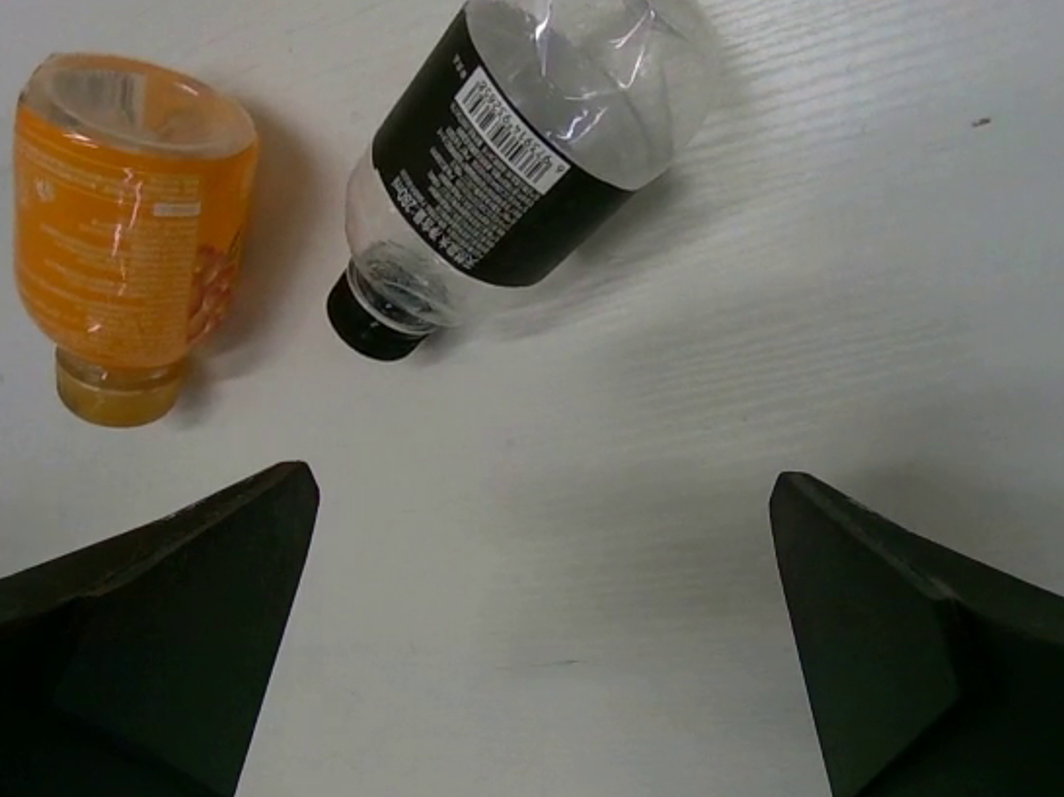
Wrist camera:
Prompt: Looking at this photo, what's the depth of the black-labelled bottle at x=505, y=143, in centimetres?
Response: 17.2

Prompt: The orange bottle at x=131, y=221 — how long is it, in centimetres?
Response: 12.4

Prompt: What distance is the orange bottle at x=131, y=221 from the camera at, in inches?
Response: 8.4

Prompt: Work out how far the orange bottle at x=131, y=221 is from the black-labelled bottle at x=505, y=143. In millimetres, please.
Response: 117

